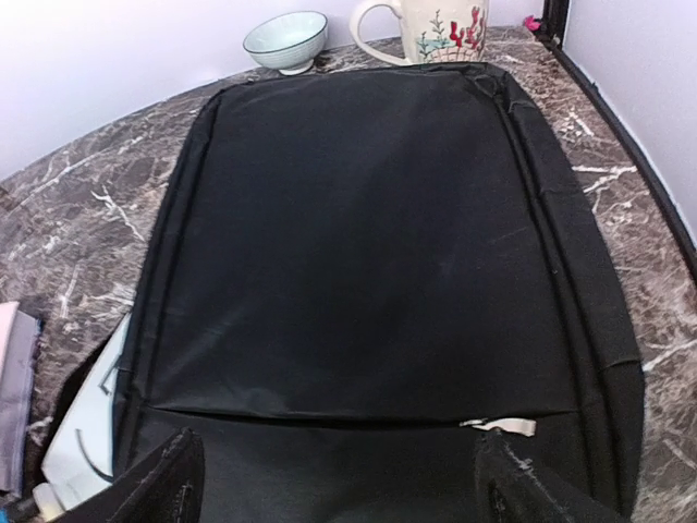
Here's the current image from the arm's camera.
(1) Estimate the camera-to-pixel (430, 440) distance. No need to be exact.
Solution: Its depth is about 6 inches.
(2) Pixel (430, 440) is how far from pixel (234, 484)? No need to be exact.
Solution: Around 4 inches, point to point.
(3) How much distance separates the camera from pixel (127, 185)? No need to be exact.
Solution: Looks like 17 inches.
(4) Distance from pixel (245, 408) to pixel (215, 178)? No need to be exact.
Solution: Roughly 7 inches in a straight line.
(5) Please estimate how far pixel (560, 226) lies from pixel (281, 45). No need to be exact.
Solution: I'd say 16 inches.
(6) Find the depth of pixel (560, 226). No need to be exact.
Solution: Roughly 8 inches from the viewpoint.
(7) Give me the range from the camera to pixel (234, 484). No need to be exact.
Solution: The depth is 7 inches.
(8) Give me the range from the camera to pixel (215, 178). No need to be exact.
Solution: 11 inches or so.
